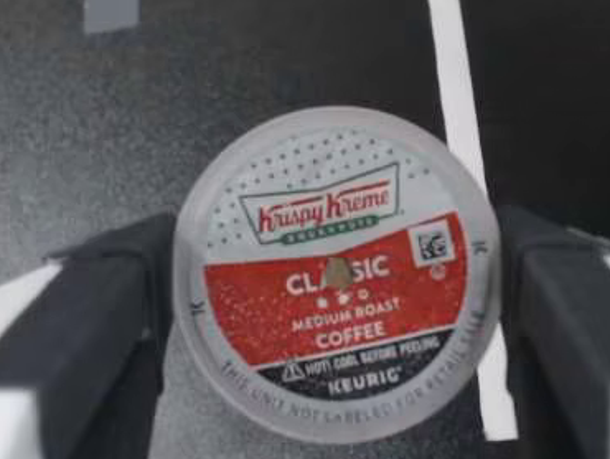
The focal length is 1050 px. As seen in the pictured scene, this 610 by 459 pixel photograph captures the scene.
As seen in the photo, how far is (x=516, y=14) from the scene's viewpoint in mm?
310

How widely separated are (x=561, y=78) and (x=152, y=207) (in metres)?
0.123

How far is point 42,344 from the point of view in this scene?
8.1cm

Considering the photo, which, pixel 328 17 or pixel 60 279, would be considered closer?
pixel 60 279

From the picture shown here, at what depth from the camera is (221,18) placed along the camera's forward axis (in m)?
0.331

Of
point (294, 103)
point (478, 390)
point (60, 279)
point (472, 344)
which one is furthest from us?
point (294, 103)

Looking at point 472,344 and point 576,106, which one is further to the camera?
point 576,106

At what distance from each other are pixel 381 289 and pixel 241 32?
0.221m

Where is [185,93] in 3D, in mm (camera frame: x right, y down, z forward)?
(-36, -42, 322)

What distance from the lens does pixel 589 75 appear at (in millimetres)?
297

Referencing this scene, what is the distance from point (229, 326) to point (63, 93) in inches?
8.94

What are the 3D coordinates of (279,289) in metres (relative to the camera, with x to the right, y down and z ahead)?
(-0.003, 0.007, 0.120)

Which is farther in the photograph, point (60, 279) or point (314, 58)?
point (314, 58)

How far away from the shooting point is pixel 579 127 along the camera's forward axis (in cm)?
29.1

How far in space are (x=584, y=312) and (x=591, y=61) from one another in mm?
229

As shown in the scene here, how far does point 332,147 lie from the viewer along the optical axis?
12.0 centimetres

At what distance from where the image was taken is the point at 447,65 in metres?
0.307

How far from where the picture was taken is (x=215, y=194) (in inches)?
4.79

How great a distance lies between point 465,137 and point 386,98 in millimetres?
27

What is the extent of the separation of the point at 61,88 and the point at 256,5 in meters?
0.066

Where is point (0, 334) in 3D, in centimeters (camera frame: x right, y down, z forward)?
(-2.4, 0.8, 8.2)

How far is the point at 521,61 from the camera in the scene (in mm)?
303

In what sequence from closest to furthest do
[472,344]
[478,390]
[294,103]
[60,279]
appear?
[60,279]
[472,344]
[478,390]
[294,103]
